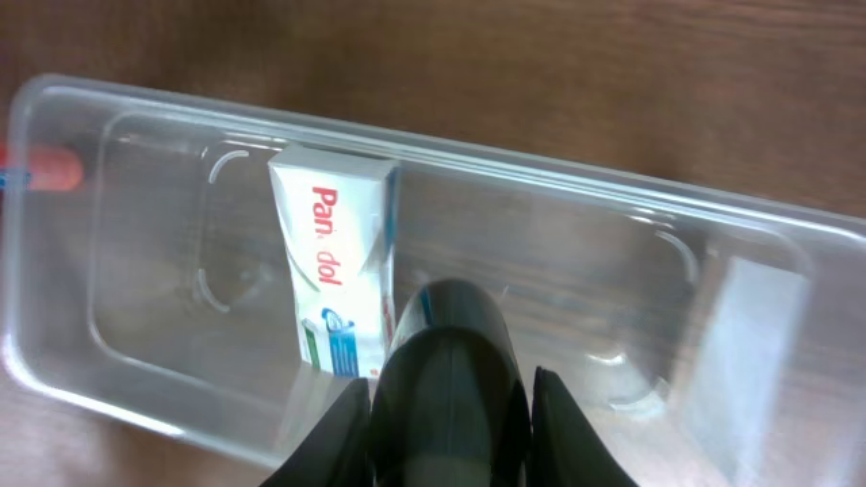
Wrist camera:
the white carton near (x=334, y=187) width estimate ... 47 mm
line length the container near (x=678, y=290) to the white carton near (x=334, y=187) ... 184 mm
lens-to-white carton near (x=334, y=187) distance ... 176 mm
